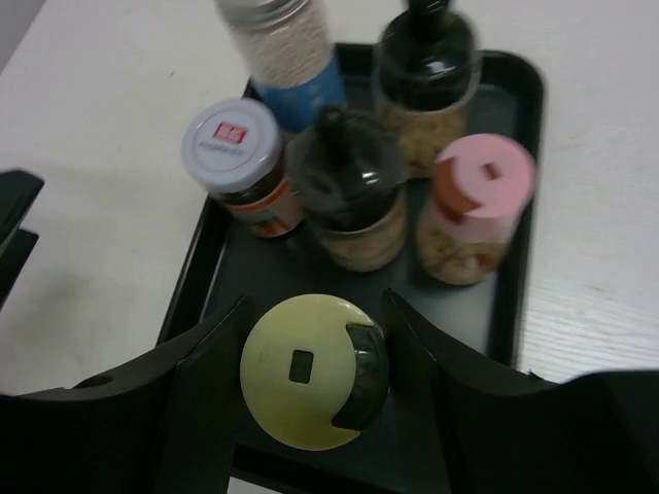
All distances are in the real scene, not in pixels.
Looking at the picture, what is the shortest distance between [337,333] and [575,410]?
83 millimetres

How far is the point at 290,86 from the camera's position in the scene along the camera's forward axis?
25.5cm

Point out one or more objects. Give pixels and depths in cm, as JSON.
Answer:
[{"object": "pink-capped bottle", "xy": [479, 196], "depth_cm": 19.4}, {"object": "dark domed cap", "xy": [350, 190], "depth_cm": 20.3}, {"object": "flat black rectangular tray", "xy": [252, 273], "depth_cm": 31.8}, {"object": "blue label", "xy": [303, 95], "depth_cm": 26.4}, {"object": "round cream cap", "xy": [304, 376], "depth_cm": 11.1}, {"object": "red label", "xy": [230, 131], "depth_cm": 24.7}]

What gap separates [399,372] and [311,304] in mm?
32

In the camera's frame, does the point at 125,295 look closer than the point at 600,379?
No

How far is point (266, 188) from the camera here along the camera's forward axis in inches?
10.08

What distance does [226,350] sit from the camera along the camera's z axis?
10.3 centimetres

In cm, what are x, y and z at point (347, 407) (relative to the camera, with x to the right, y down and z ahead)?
(0.4, 4.2, 11.0)

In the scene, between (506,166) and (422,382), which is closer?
(422,382)

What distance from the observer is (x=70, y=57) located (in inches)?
17.22

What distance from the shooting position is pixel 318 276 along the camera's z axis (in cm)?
30.7

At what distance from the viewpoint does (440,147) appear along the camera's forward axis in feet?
0.922

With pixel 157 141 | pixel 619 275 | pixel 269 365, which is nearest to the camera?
pixel 269 365

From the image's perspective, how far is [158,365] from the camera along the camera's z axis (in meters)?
0.083

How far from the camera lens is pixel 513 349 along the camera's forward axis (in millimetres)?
251

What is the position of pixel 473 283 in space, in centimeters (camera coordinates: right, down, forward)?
(10.0, 2.3, 28.5)

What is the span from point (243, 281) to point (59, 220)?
19.6 centimetres

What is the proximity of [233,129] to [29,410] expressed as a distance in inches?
8.92
